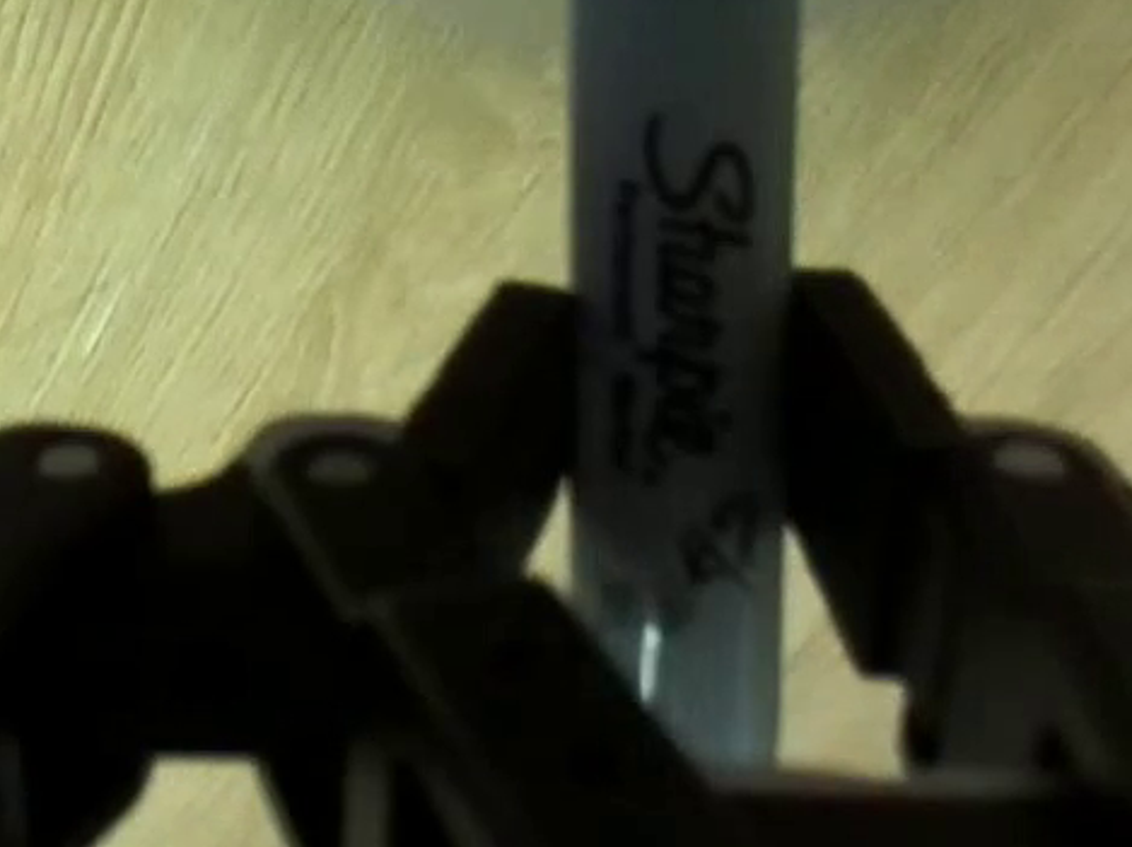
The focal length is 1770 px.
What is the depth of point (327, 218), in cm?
30.6
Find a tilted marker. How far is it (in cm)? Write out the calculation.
Location: (684, 73)
Opposite edges: (570, 82), (797, 82)
Span in the image = 797 − 570 = 227 px
True span ≈ 1.9 cm
Distance from the camera = focal length × true span ÷ span in the image = 1770 × 1.9 ÷ 227 = 14.8 cm
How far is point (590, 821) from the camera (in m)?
0.085
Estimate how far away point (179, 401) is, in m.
0.324
